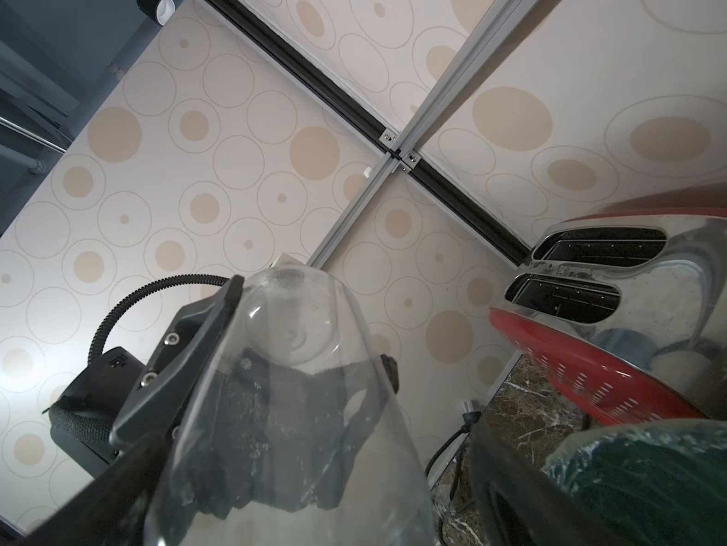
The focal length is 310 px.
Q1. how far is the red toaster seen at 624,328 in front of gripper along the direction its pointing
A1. 147 millimeters

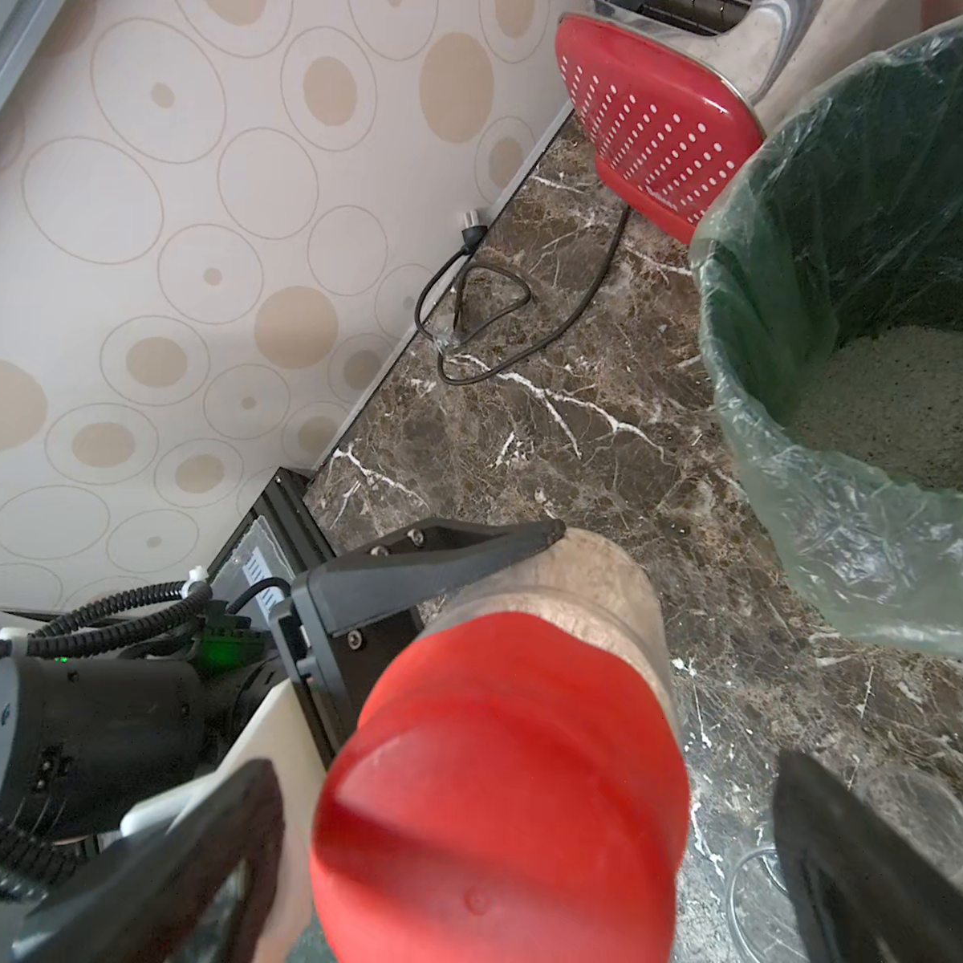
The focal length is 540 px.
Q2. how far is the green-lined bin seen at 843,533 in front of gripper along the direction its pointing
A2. 114 millimeters

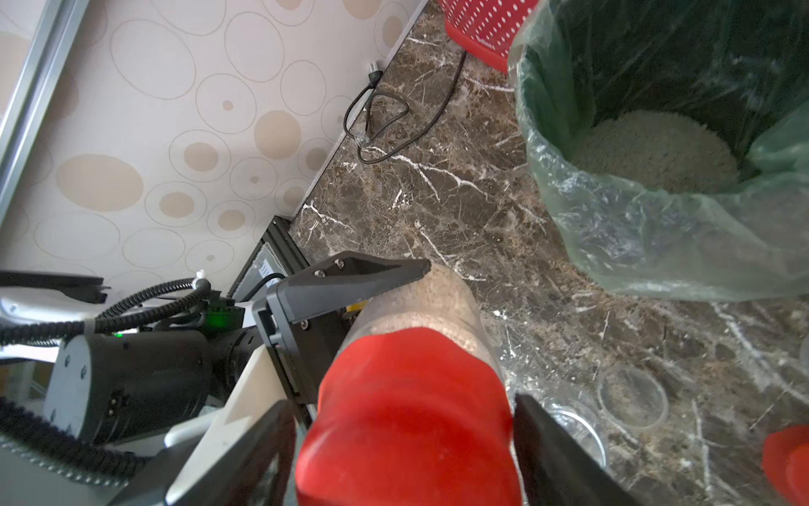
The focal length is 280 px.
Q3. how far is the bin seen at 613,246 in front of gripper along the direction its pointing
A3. 95 millimeters

